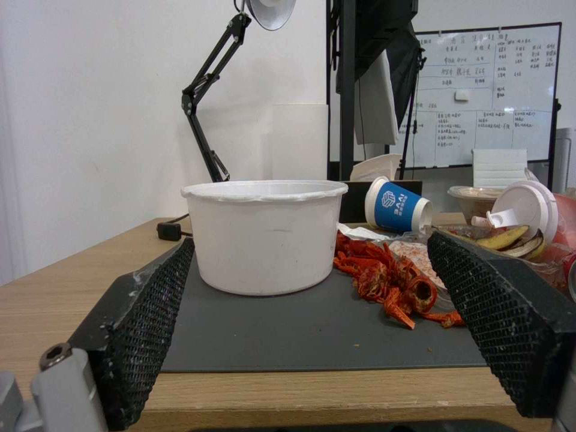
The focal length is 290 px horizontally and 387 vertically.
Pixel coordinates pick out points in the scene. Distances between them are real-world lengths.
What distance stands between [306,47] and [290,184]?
0.375m

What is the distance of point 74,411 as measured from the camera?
67mm

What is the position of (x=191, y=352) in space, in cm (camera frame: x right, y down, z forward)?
(-7.9, 8.1, 23.9)

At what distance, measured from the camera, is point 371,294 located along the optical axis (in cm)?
31.3

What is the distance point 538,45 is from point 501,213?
2.818 metres

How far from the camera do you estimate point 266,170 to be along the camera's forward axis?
2.706 ft

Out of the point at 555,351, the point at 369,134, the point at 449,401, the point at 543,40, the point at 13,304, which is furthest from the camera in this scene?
the point at 543,40

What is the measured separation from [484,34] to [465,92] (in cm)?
35.9

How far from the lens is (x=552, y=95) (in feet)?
8.033

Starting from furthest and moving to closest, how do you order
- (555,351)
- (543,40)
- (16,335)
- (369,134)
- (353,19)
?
(543,40), (369,134), (353,19), (16,335), (555,351)

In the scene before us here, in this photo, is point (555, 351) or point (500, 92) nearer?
point (555, 351)

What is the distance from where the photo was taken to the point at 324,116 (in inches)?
29.64

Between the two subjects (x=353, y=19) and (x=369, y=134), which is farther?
(x=369, y=134)

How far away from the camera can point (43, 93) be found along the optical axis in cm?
78.3

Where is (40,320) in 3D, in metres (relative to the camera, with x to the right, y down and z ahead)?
(-0.262, 0.080, 0.308)

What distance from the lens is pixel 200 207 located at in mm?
324

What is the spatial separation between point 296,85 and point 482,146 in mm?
2500

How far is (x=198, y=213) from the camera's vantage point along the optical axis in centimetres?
32.9

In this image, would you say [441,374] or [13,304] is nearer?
[441,374]

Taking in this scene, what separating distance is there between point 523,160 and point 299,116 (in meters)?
2.489

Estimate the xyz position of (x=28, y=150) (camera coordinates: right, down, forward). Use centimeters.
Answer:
(-72.0, -14.7, 80.6)

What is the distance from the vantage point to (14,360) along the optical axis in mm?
246

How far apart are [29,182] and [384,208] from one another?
3.133 ft
